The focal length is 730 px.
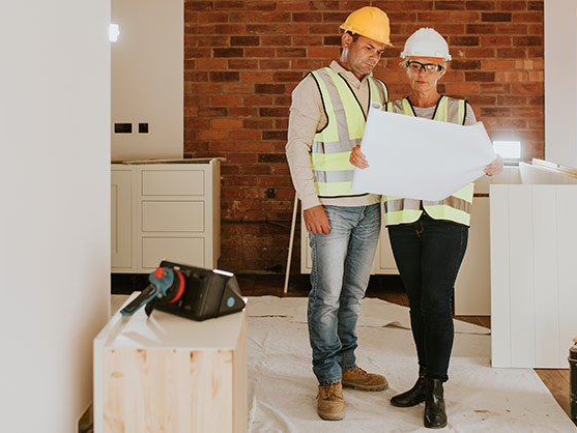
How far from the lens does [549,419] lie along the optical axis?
2.44m

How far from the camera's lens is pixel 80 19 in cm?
178

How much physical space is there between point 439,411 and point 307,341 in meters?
1.15

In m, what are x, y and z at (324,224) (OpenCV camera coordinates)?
(0.12, 0.03, 2.41)

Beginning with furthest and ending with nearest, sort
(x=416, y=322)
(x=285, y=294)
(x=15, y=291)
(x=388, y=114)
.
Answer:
1. (x=285, y=294)
2. (x=416, y=322)
3. (x=388, y=114)
4. (x=15, y=291)

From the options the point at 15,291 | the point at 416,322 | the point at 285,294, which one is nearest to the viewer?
the point at 15,291

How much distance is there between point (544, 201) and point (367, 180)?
108 cm

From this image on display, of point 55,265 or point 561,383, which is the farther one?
point 561,383

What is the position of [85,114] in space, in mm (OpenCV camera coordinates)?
(-508, -255, 1843)

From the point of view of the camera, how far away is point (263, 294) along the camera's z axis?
4.66 metres

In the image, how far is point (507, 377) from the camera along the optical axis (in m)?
2.87

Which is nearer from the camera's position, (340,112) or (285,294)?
(340,112)

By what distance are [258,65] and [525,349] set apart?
10.1 ft

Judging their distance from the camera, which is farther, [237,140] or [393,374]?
[237,140]

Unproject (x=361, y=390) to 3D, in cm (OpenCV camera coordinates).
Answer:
(27, 65, 273)

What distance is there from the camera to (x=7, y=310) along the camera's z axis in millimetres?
1386

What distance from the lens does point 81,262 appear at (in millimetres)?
1827

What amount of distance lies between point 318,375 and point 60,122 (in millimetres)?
1317

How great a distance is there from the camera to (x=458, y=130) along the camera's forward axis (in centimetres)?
219

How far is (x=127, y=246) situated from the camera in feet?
15.7

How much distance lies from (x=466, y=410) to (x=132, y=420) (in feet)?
4.54

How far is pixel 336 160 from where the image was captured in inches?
96.3

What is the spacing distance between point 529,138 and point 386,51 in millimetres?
1217
